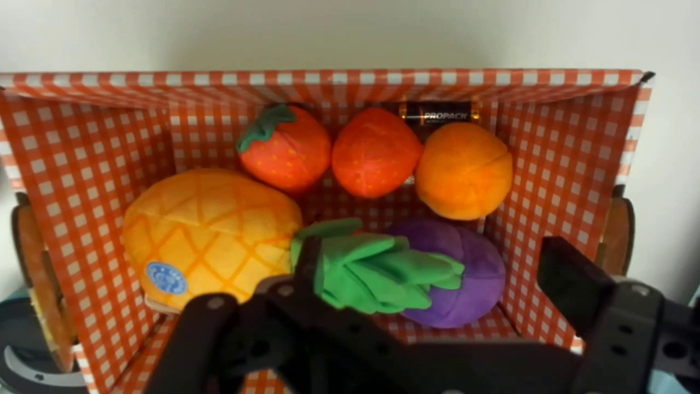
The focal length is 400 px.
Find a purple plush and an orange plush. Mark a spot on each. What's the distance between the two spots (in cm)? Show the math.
Purple plush: pixel (482, 273), depth ≈ 23.1 cm
Orange plush: pixel (464, 170), depth ≈ 22.2 cm
Difference across the image ≈ 6.0 cm
Depth difference = 23.1 - 22.2 = 0.9 cm
Total distance = sqrt(difference across the image^2 + depth difference^2) = sqrt(6.0^2 + 0.9^2) = 6.1 cm
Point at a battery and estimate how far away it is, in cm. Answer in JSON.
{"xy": [446, 112], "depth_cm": 24.0}
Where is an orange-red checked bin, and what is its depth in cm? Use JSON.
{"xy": [70, 181], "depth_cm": 19.4}
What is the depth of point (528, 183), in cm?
22.9
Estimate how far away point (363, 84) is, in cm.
15.7
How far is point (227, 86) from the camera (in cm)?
16.0
